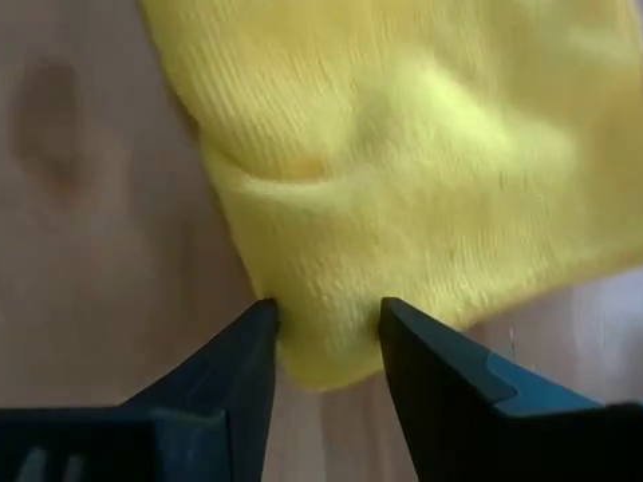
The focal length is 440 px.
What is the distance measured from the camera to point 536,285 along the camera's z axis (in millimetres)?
132

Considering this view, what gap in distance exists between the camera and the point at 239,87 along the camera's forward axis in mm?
109

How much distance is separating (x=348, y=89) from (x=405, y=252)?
0.047 metres

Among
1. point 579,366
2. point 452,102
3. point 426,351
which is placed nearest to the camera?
point 426,351

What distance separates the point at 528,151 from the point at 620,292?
64mm

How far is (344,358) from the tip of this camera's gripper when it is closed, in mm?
11

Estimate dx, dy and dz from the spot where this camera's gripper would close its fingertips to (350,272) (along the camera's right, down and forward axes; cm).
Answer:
(0.5, -1.1, 0.1)

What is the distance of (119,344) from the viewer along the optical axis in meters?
0.108

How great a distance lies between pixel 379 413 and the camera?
0.423 ft

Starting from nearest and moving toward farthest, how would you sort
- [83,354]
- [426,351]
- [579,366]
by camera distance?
[426,351] → [83,354] → [579,366]

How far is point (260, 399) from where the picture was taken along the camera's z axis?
0.079m

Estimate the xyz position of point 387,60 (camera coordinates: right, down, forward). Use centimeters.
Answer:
(1.8, -5.0, 12.3)

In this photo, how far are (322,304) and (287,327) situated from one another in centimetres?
1.1

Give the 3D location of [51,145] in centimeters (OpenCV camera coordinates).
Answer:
(-6.8, -2.4, 10.4)

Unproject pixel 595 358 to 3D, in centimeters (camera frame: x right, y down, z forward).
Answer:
(9.1, 3.9, 15.2)

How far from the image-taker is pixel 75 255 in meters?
0.105

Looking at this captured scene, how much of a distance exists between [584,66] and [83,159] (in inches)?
5.83

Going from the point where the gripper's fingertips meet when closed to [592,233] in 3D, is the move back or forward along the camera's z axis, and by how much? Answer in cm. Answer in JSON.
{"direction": "forward", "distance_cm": 3.0}

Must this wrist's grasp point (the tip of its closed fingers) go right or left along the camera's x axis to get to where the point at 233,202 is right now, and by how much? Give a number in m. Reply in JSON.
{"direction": "left", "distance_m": 0.024}

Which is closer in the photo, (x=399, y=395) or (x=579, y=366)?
(x=399, y=395)

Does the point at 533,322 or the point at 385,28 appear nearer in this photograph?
the point at 385,28

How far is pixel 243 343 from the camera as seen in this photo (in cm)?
7.7

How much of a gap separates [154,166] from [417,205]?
0.070m

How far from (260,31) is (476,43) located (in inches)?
2.54

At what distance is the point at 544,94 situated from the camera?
137mm

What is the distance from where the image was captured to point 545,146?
0.443 ft

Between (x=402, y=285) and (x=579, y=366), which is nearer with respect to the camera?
(x=402, y=285)
